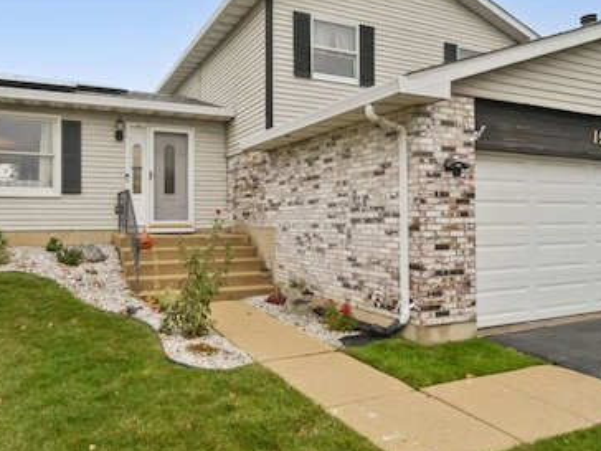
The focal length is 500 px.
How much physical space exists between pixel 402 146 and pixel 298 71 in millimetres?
4065

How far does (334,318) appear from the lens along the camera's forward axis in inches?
257

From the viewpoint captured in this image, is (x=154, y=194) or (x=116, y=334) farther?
(x=154, y=194)

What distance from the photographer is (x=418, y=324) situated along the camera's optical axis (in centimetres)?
584

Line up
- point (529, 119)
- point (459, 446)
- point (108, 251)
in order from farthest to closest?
point (108, 251)
point (529, 119)
point (459, 446)

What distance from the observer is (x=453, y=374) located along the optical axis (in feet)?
16.5

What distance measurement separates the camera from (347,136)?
680cm

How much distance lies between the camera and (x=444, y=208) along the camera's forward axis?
5.81m

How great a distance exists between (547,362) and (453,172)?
2138mm

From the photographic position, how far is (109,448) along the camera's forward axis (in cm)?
329

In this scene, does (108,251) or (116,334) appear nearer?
(116,334)

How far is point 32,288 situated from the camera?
695 cm

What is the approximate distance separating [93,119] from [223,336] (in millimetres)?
5791

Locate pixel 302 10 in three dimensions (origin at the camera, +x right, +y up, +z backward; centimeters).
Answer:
(4, 412, -913)

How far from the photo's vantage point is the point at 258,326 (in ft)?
21.4

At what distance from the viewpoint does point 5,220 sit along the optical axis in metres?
8.81

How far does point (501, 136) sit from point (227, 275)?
468 cm

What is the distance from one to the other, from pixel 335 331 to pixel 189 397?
8.81 feet

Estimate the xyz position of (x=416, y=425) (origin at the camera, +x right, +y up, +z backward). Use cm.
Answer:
(82, -143, -392)

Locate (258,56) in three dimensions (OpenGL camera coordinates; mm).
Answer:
(-831, 3279, -9277)

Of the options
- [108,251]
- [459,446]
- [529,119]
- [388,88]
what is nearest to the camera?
[459,446]

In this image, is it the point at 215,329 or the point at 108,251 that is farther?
the point at 108,251

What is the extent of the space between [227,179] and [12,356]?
20.9 feet
